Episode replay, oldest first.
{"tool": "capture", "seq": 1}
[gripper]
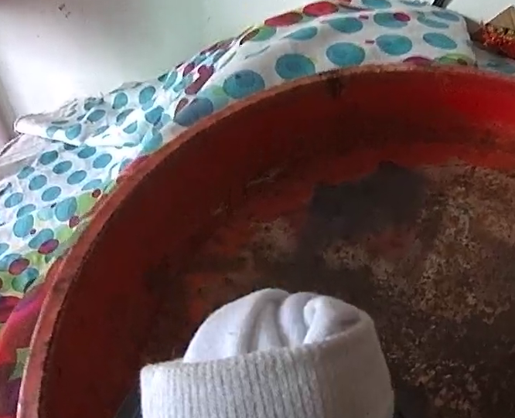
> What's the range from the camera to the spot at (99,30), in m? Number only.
0.544
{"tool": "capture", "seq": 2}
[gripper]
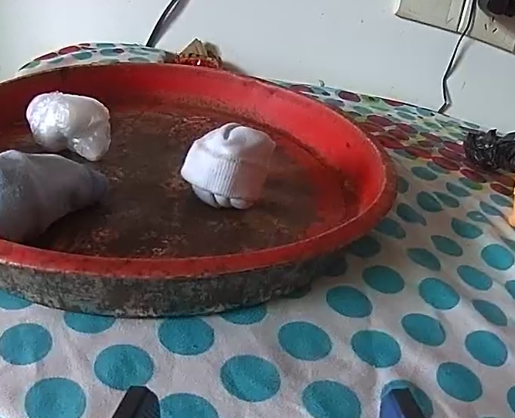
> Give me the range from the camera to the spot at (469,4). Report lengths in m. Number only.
0.520
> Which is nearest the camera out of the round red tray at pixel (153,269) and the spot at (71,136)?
round red tray at pixel (153,269)
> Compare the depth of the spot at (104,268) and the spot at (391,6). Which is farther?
spot at (391,6)
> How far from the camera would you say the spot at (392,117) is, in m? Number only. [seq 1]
0.242
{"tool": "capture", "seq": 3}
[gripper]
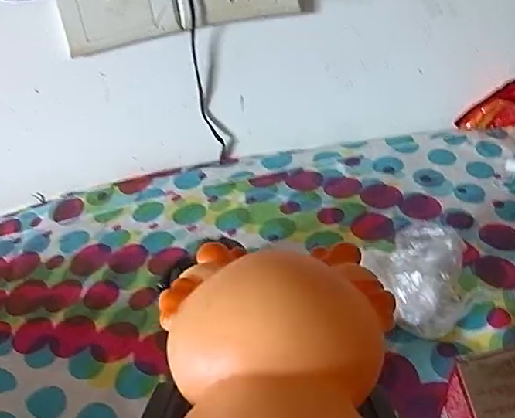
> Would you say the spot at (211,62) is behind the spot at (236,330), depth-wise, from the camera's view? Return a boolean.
True
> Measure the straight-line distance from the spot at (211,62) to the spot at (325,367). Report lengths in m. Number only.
0.295
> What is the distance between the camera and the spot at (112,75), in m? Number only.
0.339
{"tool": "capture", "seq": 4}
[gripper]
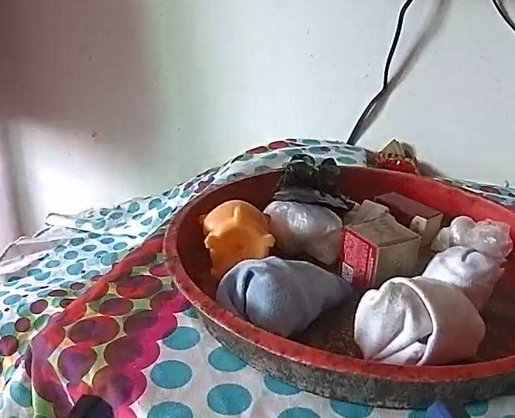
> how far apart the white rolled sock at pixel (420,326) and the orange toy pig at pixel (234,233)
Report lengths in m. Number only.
0.149
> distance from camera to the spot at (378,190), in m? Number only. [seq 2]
0.277
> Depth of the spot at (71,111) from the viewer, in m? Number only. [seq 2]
0.312
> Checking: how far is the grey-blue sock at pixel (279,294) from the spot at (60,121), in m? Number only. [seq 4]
0.711
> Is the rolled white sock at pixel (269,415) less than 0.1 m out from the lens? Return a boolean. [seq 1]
True
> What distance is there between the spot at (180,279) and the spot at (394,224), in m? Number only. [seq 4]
0.168
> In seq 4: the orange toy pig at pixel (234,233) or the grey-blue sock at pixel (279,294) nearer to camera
grey-blue sock
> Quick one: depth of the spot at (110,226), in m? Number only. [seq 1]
0.168
